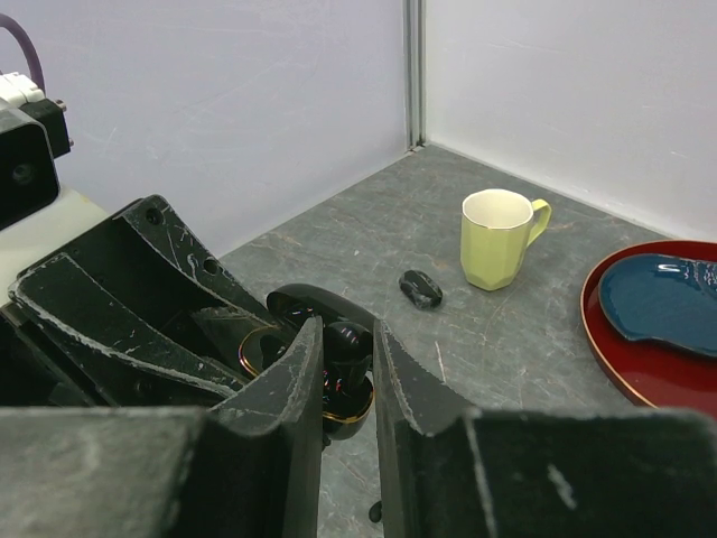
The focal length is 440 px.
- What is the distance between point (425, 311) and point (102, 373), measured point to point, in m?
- 0.435 m
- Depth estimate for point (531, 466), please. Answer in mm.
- 32 mm
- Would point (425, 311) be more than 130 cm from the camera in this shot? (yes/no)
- no
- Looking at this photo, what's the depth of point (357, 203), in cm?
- 75.9 cm
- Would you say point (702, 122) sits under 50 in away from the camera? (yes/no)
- yes
